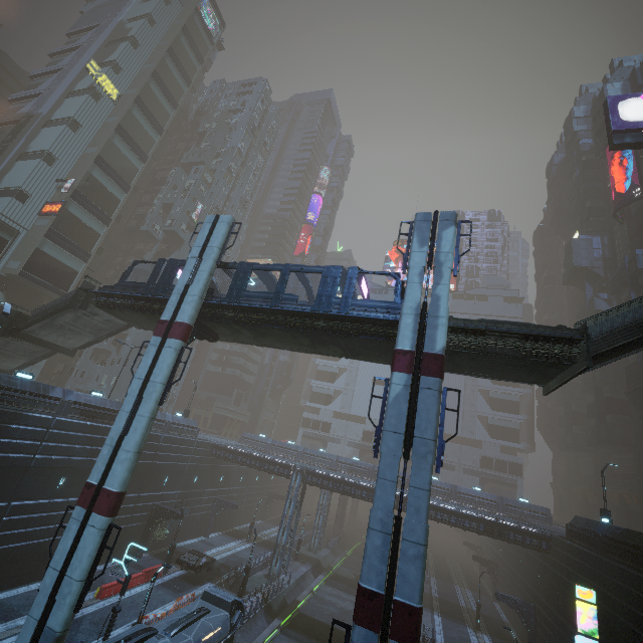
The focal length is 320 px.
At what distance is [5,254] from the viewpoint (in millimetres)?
36500

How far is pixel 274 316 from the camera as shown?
61.7 feet

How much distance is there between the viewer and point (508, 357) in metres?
15.1

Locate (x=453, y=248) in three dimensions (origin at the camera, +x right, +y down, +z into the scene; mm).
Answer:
(6652, -3667, 16188)

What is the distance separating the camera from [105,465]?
16.1 meters

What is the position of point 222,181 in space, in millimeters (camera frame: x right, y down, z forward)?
(-18786, -26606, 61031)

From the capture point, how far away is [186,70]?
5456 cm

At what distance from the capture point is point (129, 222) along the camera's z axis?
191 ft

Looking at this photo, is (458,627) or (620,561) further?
(458,627)

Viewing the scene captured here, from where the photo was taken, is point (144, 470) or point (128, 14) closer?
point (144, 470)

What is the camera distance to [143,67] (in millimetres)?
49375

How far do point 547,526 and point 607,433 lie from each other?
17789mm

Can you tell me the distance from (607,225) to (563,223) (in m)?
19.6

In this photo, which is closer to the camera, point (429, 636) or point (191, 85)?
point (429, 636)

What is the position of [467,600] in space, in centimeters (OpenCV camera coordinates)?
(2028, 3867, 4459)

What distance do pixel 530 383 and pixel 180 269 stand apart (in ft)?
82.9

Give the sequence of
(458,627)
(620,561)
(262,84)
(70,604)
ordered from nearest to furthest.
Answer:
(70,604) → (620,561) → (458,627) → (262,84)

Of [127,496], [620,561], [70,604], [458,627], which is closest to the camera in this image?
[70,604]

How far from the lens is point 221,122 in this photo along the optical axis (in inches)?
2630

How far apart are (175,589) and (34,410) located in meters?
19.9

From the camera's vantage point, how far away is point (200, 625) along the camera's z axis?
19.0m

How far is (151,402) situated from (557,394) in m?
73.7

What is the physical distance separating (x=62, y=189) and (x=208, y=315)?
35811 mm
